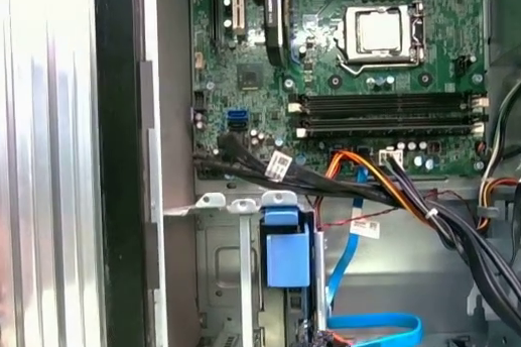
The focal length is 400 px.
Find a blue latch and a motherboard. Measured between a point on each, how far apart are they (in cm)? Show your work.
Blue latch: at (288, 257), depth ≈ 19.9 cm
Motherboard: at (327, 53), depth ≈ 33.2 cm
Difference in the image plane ≈ 15.5 cm
Depth difference = 33.2 - 19.9 = 13.3 cm
Straight-line distance = sqrt(difference in the image plane^2 + depth difference^2) = sqrt(15.5^2 + 13.3^2) = 20.4 cm
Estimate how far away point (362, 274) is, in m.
0.356
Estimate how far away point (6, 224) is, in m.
0.364
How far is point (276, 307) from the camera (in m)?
0.204
